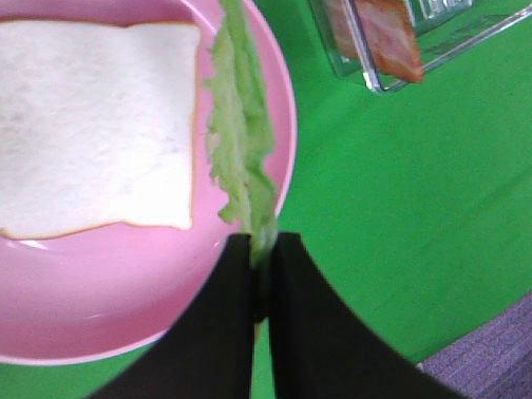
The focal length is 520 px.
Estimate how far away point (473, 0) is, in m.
0.36
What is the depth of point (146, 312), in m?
0.27
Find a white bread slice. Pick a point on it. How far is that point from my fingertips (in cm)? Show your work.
Where the fingertips would meet: pixel (258, 271), depth ≈ 12.1 cm
White bread slice: pixel (57, 122), depth ≈ 23.9 cm
Forward = object depth - fingertip depth = 23.9 - 12.1 = 11.8 cm
Right of the fingertips ≈ -9.2 cm
Down from the fingertips ≈ -3.7 cm
Distance = √(forward² + right² + down²) = √(11.8² + (-9.2)² + (-3.7)²) = 15.4 cm
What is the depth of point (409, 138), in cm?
35.6
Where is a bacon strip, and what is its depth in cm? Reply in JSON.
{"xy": [383, 15], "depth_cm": 24.6}
